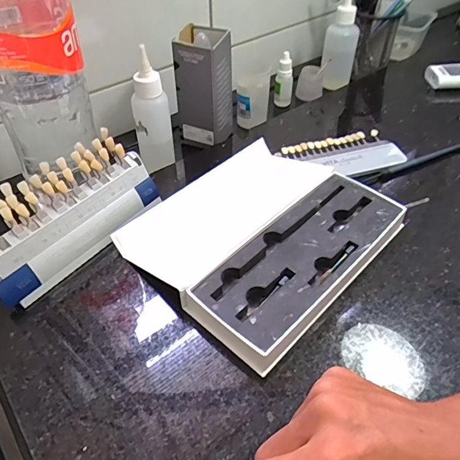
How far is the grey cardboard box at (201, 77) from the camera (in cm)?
51.6
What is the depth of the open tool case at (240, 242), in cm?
39.3
